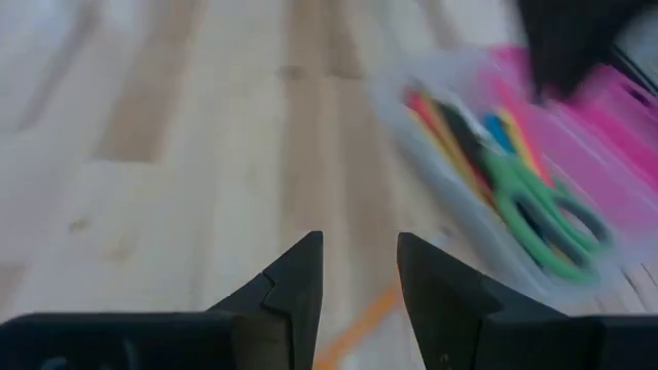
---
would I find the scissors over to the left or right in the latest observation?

Right.

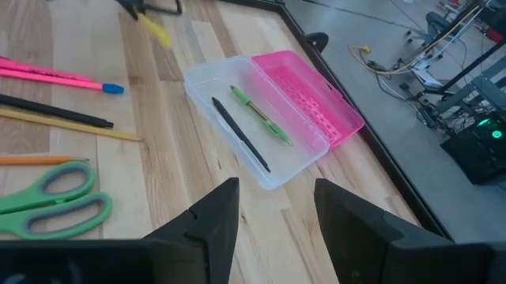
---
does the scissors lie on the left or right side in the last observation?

Left.

